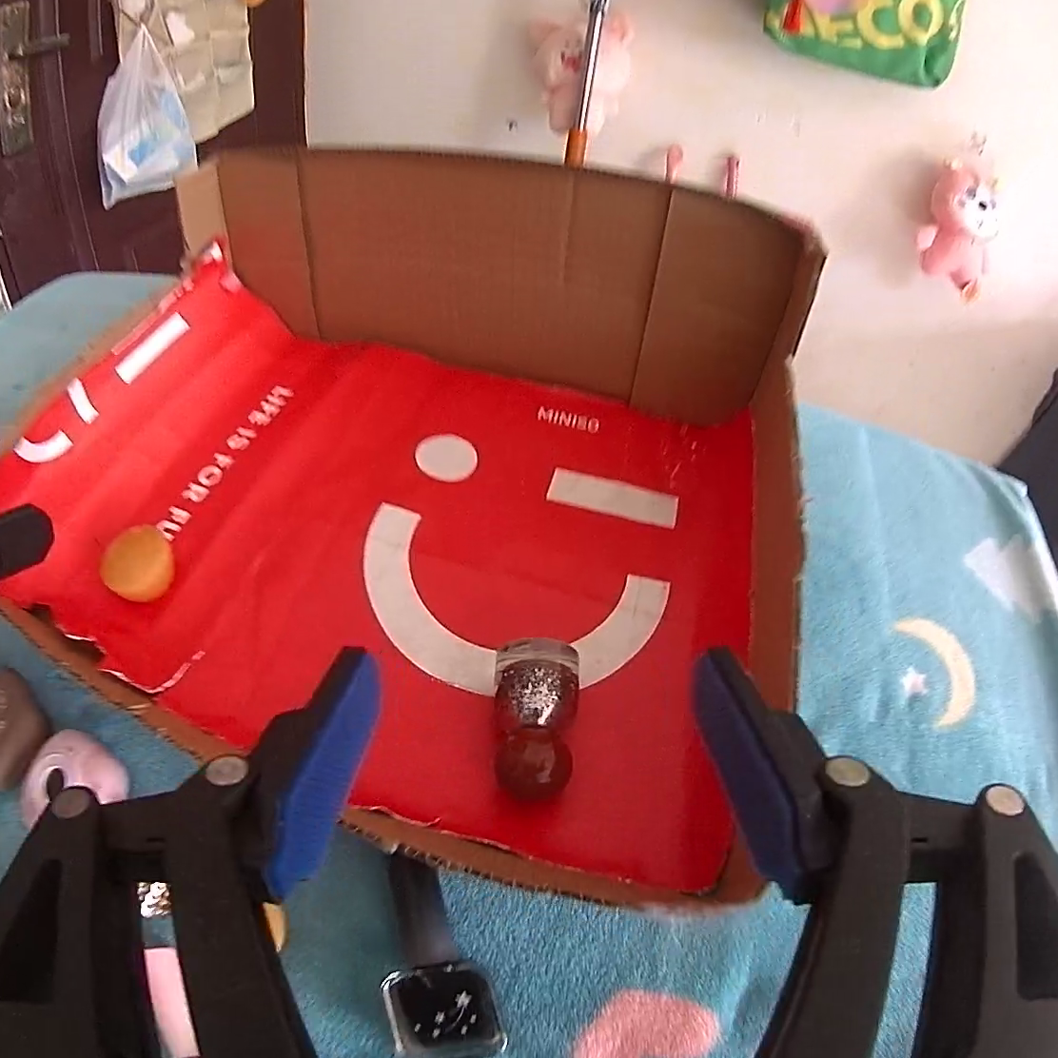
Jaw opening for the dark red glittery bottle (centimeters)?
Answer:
2.7
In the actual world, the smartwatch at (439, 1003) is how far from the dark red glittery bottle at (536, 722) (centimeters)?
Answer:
10.2
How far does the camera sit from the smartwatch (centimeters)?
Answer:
12.4
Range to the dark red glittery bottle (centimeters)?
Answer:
18.9
